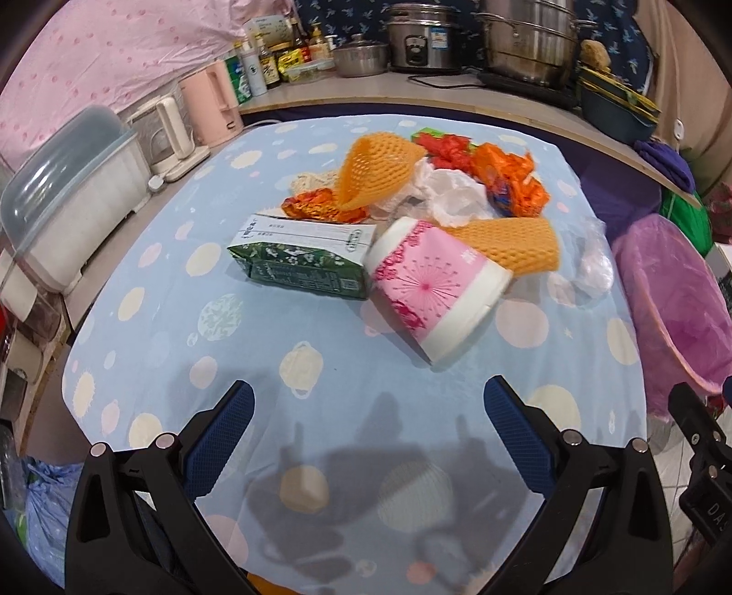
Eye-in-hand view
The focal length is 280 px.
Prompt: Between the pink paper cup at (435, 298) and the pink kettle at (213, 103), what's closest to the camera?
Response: That's the pink paper cup.

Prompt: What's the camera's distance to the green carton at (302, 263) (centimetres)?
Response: It's 21.0 centimetres away.

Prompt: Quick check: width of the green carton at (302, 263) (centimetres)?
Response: Close to 5.7 centimetres.

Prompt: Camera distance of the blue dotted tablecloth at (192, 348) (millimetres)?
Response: Looks like 216 millimetres.

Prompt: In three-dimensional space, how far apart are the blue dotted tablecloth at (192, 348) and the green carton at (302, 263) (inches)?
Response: Approximately 5.1 inches.

